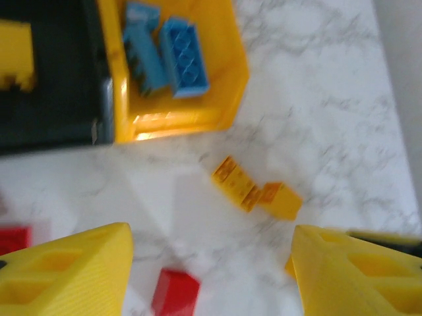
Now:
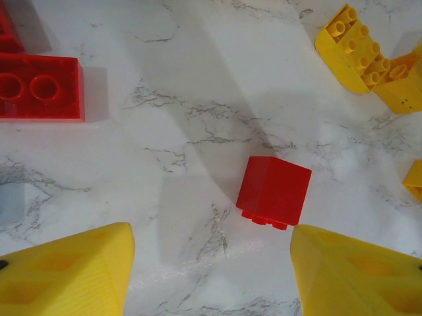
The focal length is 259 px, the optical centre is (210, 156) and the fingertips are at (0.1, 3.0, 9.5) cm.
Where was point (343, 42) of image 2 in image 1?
[226, 182]
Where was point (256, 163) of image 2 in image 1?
[163, 276]
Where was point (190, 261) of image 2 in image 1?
out of view
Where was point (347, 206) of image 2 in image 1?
[239, 294]
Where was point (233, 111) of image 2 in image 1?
[148, 235]
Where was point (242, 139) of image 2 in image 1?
[156, 255]
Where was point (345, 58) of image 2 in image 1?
[229, 193]
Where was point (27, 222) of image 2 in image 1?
out of view
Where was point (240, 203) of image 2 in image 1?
[154, 305]
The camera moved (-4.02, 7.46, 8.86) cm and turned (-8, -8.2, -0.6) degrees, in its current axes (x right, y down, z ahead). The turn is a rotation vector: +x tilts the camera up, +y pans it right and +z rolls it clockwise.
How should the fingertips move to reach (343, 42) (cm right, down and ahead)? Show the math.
Match in image 1: (226, 182)
Lens distortion: small
Corrected for the turn = (226, 182) rotated by (8, 8.2, 0.6) degrees = (264, 146)
Parallax in y = 146 - 42 = 104 px
Pixels from centre = 146 - 156 = -10 px
Depth = (focal length * move down - pixels from centre * move ahead) / parallax = (259 * 7.46 - (-10) * 8.86) / 104 = (1932.14 - (-88.6)) / 104 = 2020.74 / 104 = 19.4 cm
Right of the camera ≈ 10.2 cm
Down from the camera ≈ -8.7 cm
Offset = (right, down, depth) - fingertips = (10.2, -8.7, 19.4) - (0.1, 3.0, 9.5) = (10.1, -11.7, 9.9) cm
Between the fingers? no
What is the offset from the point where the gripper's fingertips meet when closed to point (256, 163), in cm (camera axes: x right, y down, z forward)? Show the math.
Match in image 1: (163, 276)
Lens distortion: small
Corrected for the turn = (163, 276) rotated by (8, 8.2, 0.6) degrees = (201, 233)
Parallax in y = 233 - 163 = 70 px
Pixels from centre = 233 - 156 = 77 px
Depth = (focal length * move down - pixels from centre * move ahead) / parallax = (259 * 7.46 - 77 * 8.86) / 70 = (1932.14 - 682.22) / 70 = 1249.92 / 70 = 17.9 cm
Right of the camera = (x - centre x) * depth / focal length = (256 - 210) * 17.9 / 259 = 3.2 cm
Down from the camera = (y - centre y) * depth / focal length = (163 - 156) * 17.9 / 259 = 0.5 cm
Offset = (right, down, depth) - fingertips = (3.2, 0.5, 17.9) - (0.1, 3.0, 9.5) = (3.1, -2.5, 8.4) cm
Between the fingers? no
